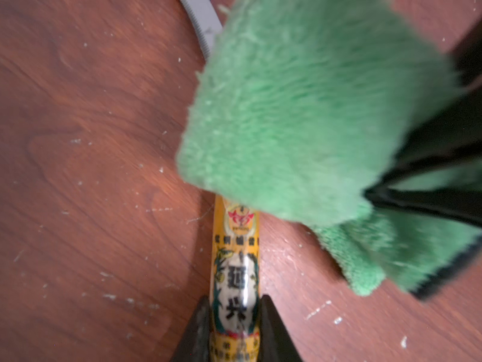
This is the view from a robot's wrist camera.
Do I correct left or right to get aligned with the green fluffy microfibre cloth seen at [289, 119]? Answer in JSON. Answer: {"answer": "right"}
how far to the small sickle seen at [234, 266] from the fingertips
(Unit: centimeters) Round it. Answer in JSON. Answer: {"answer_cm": 3}
